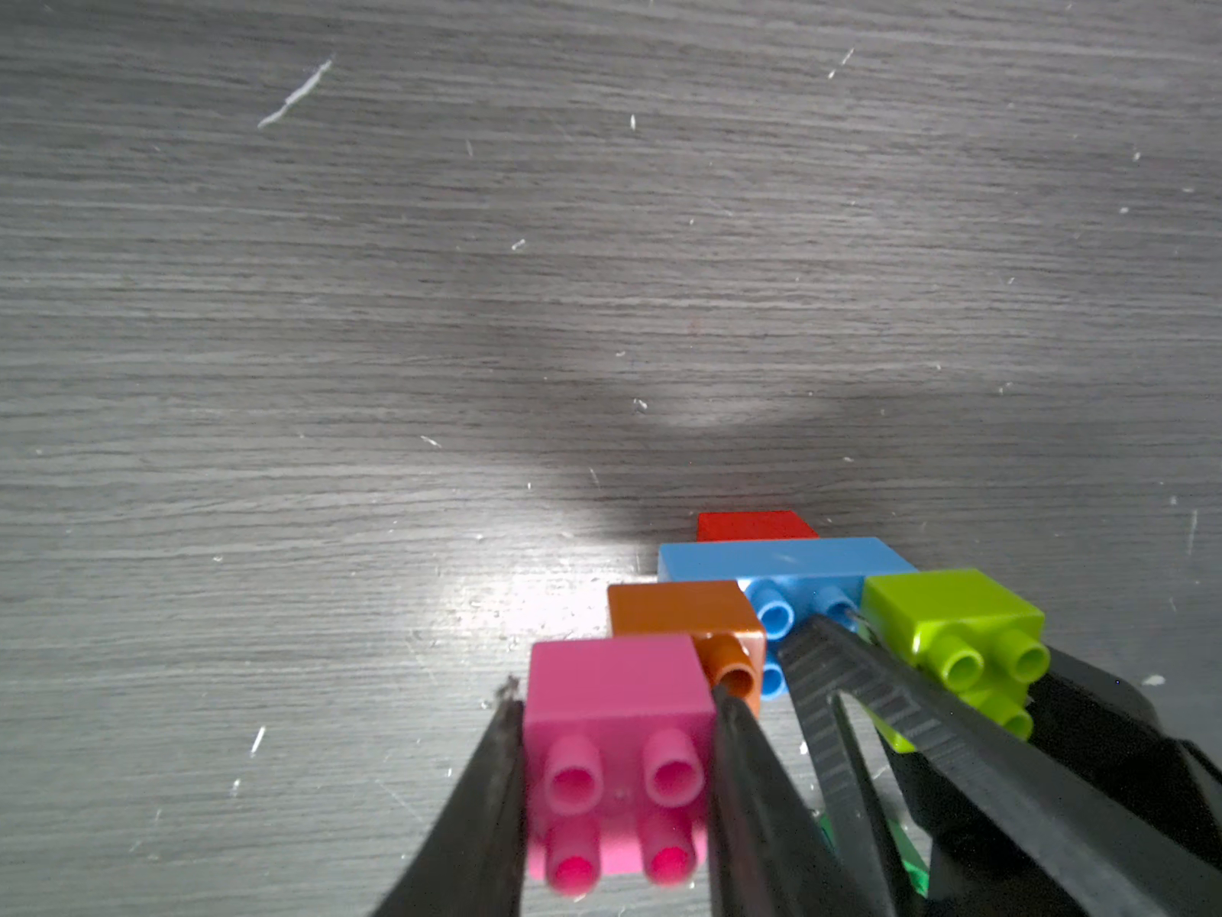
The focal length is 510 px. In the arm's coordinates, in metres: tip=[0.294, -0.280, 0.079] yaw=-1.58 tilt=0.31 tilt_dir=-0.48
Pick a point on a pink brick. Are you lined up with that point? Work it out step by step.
Pink brick: pixel (620, 763)
Where the gripper would land: (614, 731)
Gap right in the image ~ -0.001 m
Gap up in the image ~ 0.009 m, after correcting for the viewing angle (in raw pixels, the point is below the landing spot)
Image right, in the arm's axes = (cos(yaw), sin(yaw)) = (cos(-1.58), sin(-1.58)) = (-0.009, -1.000)
Image up, in the arm's axes = (-sin(yaw), cos(yaw)) = (1.000, -0.009)
Move = gap right * image right + gap up * image up = -0.001 * (-0.009, -1.000) + 0.009 * (1.000, -0.009) = (0.009, 0.001) m
New position = tip + move = (0.294, -0.280) + (0.009, 0.001) = (0.303, -0.279) m
Distance to move = sqrt(0.009**2 + 0.001**2) = 0.009 m
Lined up (within 0.02 m)? 0.009 < 0.02, so yes
